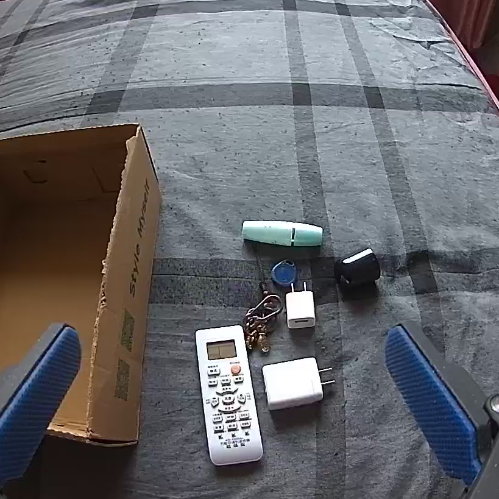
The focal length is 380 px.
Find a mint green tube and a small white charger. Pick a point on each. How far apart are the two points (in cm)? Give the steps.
Mint green tube: pixel (284, 233), depth ~ 39.7 cm
Small white charger: pixel (300, 307), depth ~ 35.3 cm
Difference in the image plane ~ 7.1 cm
Depth difference = 39.7 - 35.3 = 4.4 cm
Total distance = sqrt(difference in the image plane**2 + depth difference**2) = sqrt(7.1**2 + 4.4**2) = 8.4 cm
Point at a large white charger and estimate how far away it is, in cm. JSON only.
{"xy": [295, 381], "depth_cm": 31.2}
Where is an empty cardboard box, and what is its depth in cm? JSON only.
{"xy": [136, 256], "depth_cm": 34.0}
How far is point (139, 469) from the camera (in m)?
0.282
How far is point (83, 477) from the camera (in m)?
0.275
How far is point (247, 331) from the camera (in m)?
0.358
